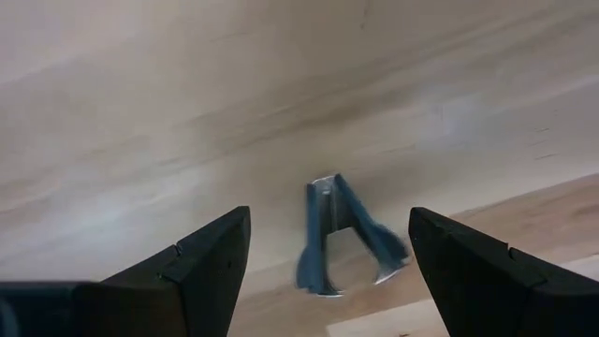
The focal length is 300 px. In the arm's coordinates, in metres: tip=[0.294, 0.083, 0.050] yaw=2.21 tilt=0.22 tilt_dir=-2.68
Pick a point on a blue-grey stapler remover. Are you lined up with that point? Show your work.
Blue-grey stapler remover: pixel (316, 239)
Going straight down, the gripper lands at: (319, 199)
Offset right in the picture ≈ -0.002 m
Offset up in the picture ≈ -0.017 m
Picture right, in the arm's axes = (cos(yaw), sin(yaw)) = (cos(2.21), sin(2.21)) = (-0.597, 0.803)
Picture up, in the arm's axes = (-sin(yaw), cos(yaw)) = (-0.803, -0.597)
Move = offset right * picture right + offset up * picture up = -0.002 * (-0.597, 0.803) + (-0.017) * (-0.803, -0.597) = (0.015, 0.009) m
New position = tip + move = (0.294, 0.083) + (0.015, 0.009) = (0.309, 0.092) m
Distance to move = sqrt(0.015^2 + 0.009^2) = 0.017 m
Lined up (within 0.02 m)? 0.017 < 0.02, so yes
